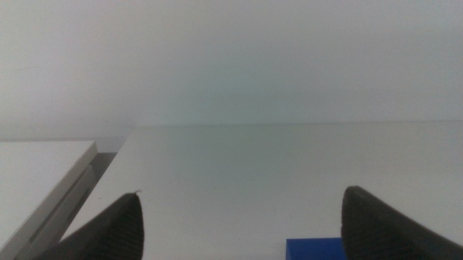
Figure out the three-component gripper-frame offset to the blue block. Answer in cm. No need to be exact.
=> 6 cm right, then 13 cm down, then 14 cm forward
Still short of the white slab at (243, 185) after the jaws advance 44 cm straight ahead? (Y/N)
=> N
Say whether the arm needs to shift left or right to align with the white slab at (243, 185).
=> Right
